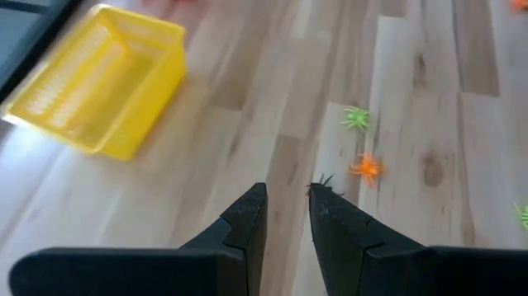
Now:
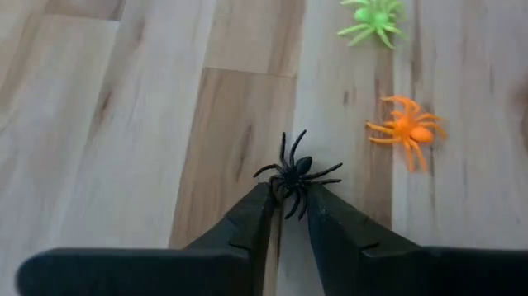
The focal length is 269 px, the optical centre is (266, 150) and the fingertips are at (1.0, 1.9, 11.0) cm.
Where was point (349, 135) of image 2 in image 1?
[341, 169]
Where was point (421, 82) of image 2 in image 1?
[376, 148]
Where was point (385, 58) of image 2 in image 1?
[361, 136]
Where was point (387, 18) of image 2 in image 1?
[363, 118]
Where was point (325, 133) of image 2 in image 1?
[330, 168]
